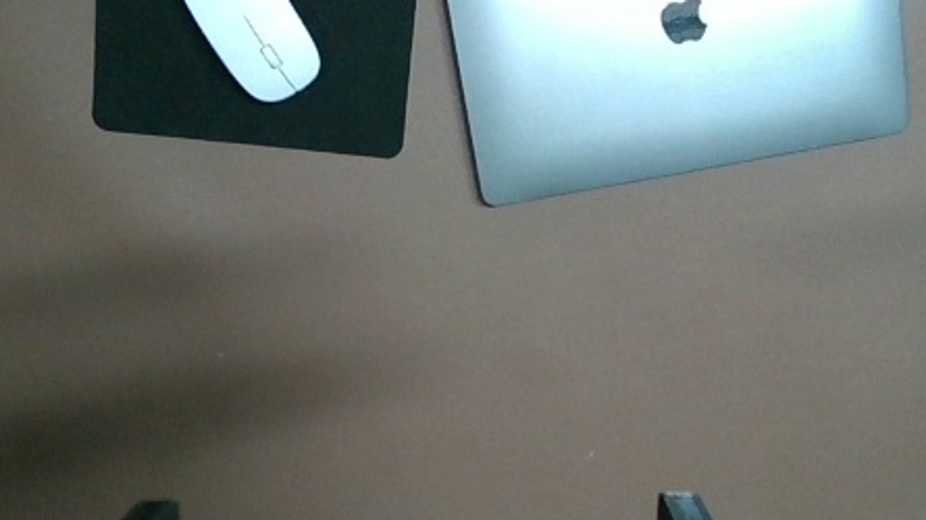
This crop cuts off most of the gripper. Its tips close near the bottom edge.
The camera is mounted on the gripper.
Prompt: Project the fingertip-to-laptop vector onto the approach axis: how long is it?
Response: 388 mm

Prompt: what sideways move puts the gripper in line with the laptop?
Response: 149 mm to the right

Prompt: wrist camera vertical offset from the gripper axis to the laptop
Response: 163 mm up

